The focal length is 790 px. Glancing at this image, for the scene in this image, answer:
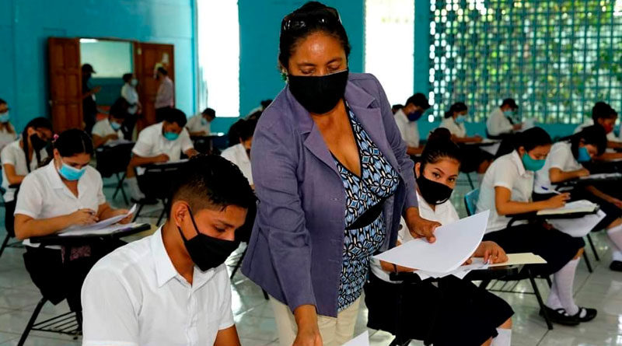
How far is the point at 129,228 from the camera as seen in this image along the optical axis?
362 centimetres

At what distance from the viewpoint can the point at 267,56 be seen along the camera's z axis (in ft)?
47.6

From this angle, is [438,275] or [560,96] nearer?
[438,275]

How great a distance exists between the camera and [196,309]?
6.01ft

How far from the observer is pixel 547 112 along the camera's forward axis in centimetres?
1216

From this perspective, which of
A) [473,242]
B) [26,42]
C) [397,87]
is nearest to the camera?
[473,242]

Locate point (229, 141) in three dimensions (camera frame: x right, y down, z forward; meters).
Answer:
(-0.83, -0.33, 8.11)

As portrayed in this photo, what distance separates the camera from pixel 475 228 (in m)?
2.17

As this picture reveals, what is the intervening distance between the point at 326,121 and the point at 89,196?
232 centimetres

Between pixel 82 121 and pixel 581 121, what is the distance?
7.67 meters

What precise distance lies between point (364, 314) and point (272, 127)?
9.04ft

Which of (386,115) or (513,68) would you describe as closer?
(386,115)

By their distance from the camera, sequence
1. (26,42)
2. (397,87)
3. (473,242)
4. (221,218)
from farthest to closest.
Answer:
(397,87) → (26,42) → (473,242) → (221,218)

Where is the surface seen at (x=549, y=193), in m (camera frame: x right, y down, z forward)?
(1.46, 0.13, 4.85)

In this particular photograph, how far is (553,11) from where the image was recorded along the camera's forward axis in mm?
11836

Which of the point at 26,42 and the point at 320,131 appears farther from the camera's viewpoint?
the point at 26,42

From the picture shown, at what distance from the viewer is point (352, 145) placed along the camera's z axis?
2.03 meters

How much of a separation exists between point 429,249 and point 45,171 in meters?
2.35

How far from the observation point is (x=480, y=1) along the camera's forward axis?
12.2 m

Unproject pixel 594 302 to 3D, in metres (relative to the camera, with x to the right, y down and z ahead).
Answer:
(1.68, 0.77, 4.72)

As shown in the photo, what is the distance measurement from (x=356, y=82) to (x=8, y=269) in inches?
164

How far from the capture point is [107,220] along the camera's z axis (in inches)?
145

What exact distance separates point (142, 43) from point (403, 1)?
459cm
